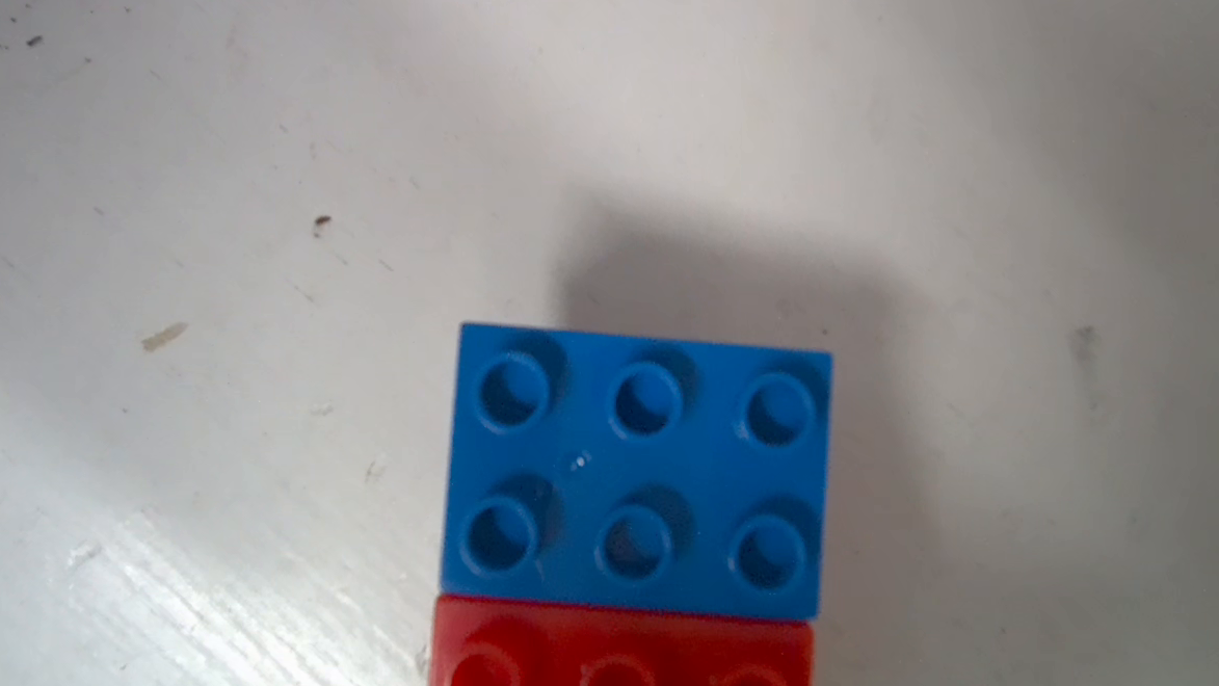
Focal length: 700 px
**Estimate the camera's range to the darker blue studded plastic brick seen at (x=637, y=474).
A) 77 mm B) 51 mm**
A)

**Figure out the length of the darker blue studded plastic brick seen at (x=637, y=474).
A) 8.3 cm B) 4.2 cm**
B)

